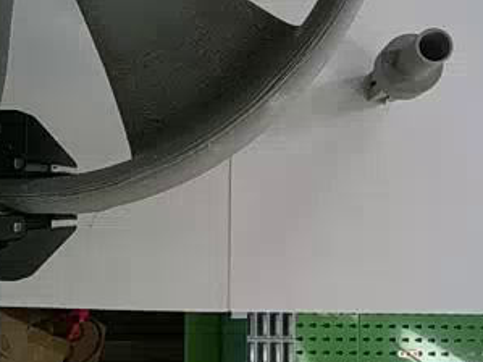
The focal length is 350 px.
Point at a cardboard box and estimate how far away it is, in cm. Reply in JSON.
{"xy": [26, 346], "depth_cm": 74.3}
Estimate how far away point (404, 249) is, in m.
0.445
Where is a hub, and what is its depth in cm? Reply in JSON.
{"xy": [409, 67], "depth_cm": 35.9}
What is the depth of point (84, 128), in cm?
45.7
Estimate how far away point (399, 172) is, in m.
0.450
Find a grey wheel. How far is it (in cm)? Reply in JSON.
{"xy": [194, 152], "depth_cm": 11.9}
